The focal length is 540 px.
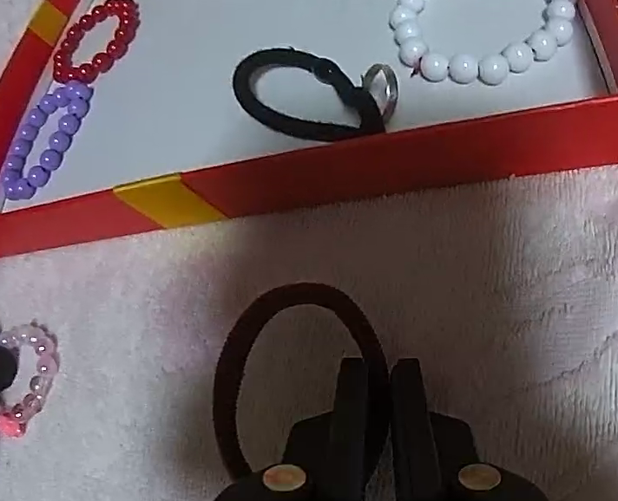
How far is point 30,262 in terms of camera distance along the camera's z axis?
20.6 cm

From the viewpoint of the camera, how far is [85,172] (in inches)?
8.24

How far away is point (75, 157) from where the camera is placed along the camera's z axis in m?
0.217

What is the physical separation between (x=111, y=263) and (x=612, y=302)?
16.1 centimetres

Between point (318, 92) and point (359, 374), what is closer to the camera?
point (359, 374)

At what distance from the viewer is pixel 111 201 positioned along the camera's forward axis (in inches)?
6.32

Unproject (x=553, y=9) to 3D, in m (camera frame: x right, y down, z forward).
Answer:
(0.079, -0.080, 0.150)

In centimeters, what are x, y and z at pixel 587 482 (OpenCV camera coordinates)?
(6.1, 5.4, 10.1)

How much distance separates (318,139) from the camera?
0.545 feet

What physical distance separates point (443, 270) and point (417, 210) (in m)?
0.020

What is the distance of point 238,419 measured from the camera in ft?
0.463

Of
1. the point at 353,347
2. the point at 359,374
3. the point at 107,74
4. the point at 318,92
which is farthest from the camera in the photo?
the point at 107,74

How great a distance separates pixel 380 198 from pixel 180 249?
6.8 centimetres

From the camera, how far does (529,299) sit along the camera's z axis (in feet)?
0.408

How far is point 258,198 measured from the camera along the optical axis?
0.509 feet

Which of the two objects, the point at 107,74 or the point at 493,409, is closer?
the point at 493,409

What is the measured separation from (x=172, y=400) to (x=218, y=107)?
0.106 metres

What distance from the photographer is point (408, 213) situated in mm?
147

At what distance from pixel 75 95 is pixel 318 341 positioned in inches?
6.92

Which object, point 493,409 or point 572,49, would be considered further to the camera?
point 572,49

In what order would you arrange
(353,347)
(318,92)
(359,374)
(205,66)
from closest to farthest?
(359,374), (353,347), (318,92), (205,66)

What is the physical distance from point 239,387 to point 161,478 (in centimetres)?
3.8

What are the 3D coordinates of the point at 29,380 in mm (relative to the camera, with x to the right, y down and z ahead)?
(-108, 49, 180)
